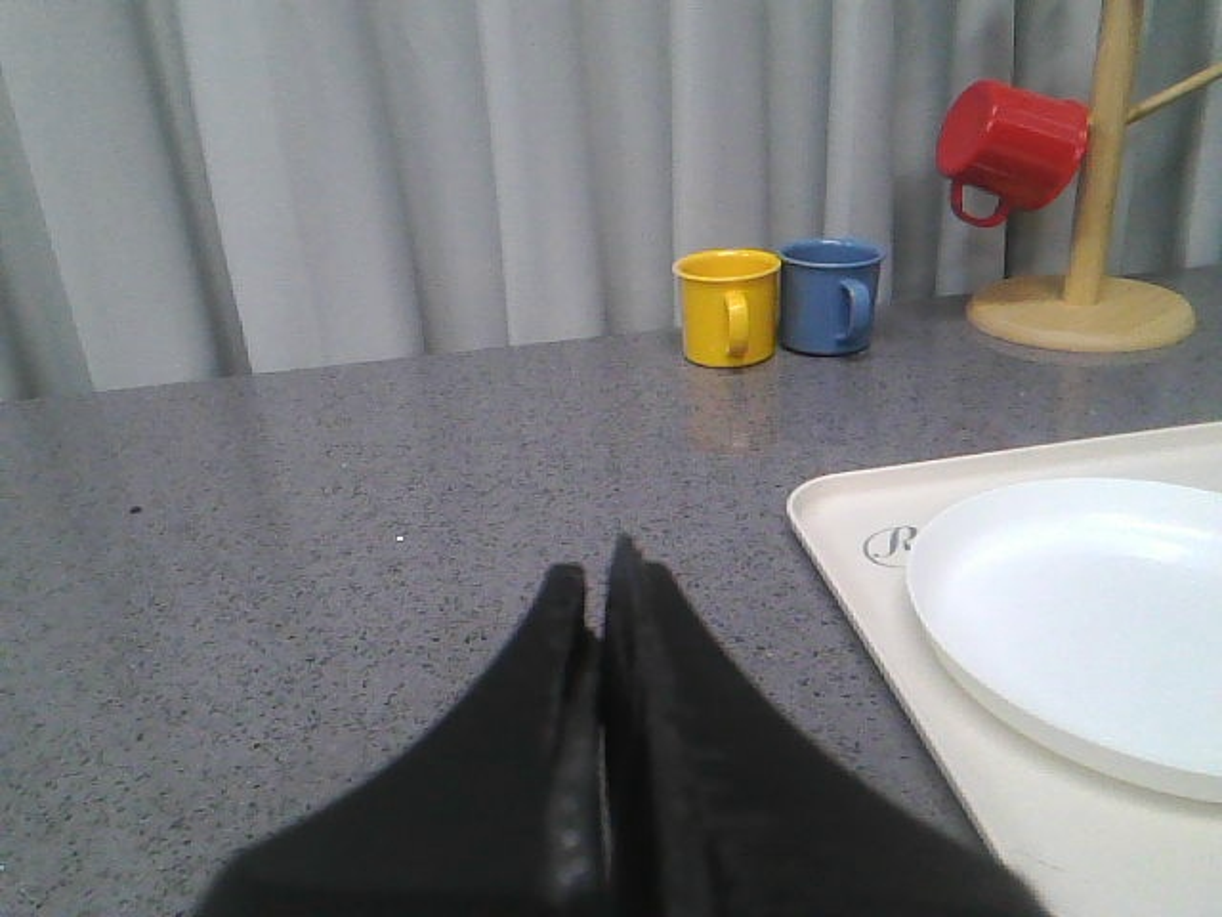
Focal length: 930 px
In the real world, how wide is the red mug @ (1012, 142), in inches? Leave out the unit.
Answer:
3.6
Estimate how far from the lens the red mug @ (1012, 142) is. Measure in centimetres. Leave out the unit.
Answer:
61.1
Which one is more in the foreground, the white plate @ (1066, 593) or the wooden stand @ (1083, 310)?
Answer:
white plate
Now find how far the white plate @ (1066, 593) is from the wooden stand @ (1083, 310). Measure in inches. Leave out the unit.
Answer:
14.5
